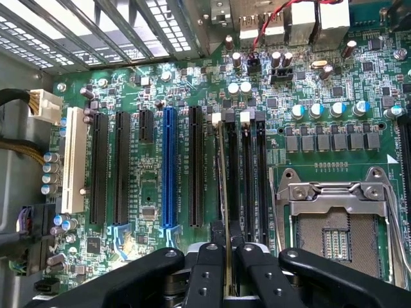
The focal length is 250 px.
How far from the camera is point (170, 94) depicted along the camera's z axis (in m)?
0.205

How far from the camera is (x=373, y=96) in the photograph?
173mm

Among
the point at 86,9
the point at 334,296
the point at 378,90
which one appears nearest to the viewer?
the point at 334,296

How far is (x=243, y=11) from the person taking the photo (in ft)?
0.576

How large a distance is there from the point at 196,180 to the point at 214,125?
0.042 meters

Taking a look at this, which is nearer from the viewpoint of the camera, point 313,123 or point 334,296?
point 334,296

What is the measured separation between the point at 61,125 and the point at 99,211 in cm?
8.5

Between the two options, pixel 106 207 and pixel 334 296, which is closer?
pixel 334 296

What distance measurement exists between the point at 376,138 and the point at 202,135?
119 mm

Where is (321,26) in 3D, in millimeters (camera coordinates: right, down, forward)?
(74, -82, 158)

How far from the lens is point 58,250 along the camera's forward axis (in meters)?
0.209

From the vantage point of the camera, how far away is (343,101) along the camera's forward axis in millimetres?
177

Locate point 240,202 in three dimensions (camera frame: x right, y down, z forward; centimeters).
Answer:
(2.6, 3.3, 18.1)

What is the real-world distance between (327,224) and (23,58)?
26.2 cm

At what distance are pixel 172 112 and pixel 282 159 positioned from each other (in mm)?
88

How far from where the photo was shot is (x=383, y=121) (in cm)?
17.0

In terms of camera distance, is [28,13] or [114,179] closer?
[28,13]

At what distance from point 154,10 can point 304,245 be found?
17.6 centimetres

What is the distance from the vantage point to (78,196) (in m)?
0.202

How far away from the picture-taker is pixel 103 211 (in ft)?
0.665

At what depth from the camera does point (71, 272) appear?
0.673 feet

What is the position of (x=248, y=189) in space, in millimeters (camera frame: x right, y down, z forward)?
(31, 23, 181)

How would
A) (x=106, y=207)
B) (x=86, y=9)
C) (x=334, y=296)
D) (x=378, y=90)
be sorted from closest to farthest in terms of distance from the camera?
1. (x=334, y=296)
2. (x=86, y=9)
3. (x=378, y=90)
4. (x=106, y=207)
